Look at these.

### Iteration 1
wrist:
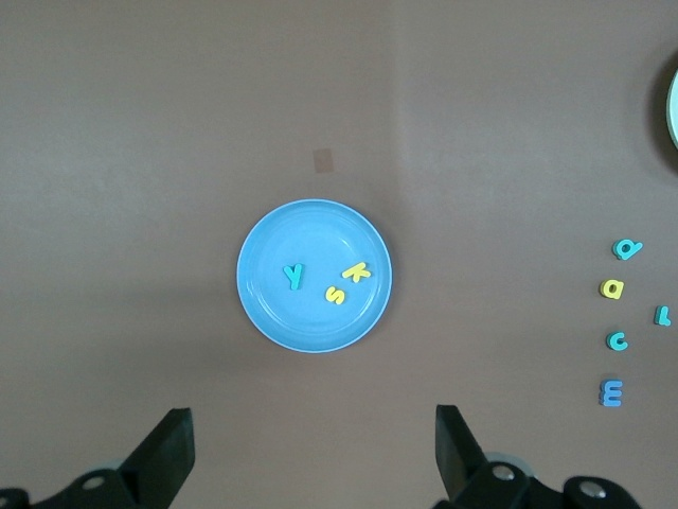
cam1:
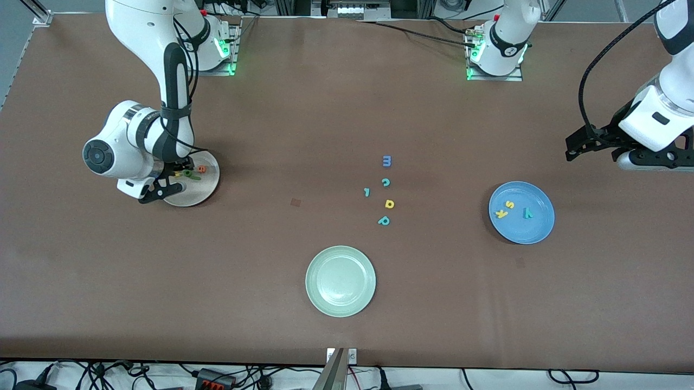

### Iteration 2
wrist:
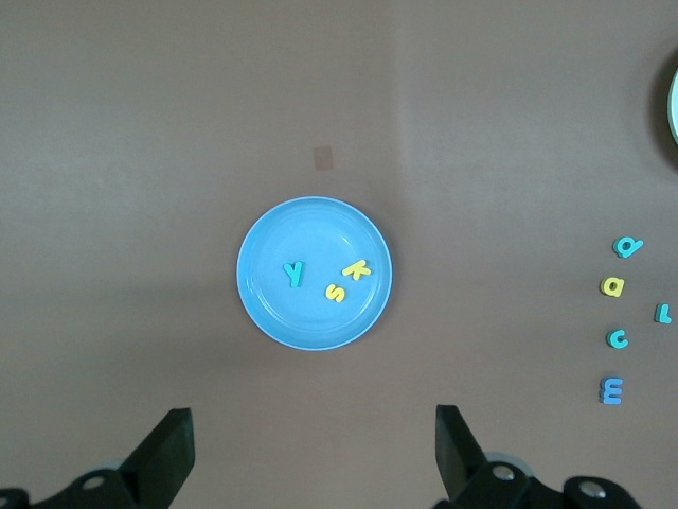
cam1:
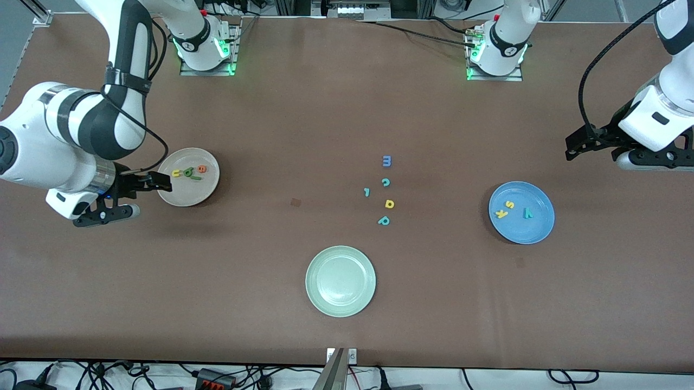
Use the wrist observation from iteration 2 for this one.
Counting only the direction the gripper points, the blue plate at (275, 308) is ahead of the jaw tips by thirty-eight centimetres.
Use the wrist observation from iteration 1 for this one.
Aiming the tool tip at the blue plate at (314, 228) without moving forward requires three centimetres left and seven centimetres up.
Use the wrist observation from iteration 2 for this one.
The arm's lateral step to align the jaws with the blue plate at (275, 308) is eight centimetres left.
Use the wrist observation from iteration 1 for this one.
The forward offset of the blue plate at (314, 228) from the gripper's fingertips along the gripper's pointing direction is thirty-eight centimetres.
